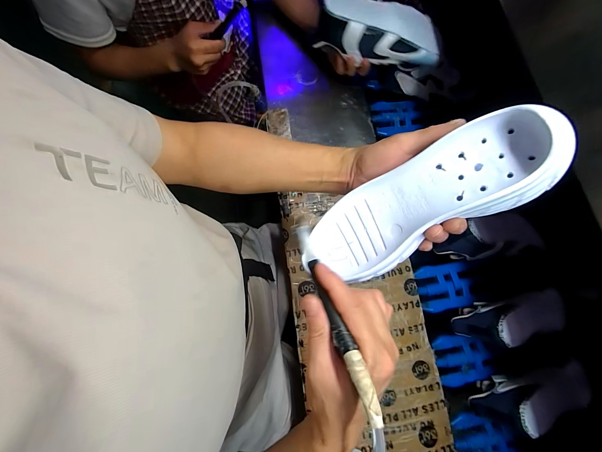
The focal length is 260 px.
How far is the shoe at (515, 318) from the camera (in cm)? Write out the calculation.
Edges: (453, 331), (563, 301)
Actual size parallel to the image plane ≈ 21.4 cm
Size in the image = sqrt((563 - 453)^2 + (331 - 301)^2) = 114 px
Distance from the camera = focal length * actual size / size in the image = 260 * 21.4 / 114 = 48.8 cm
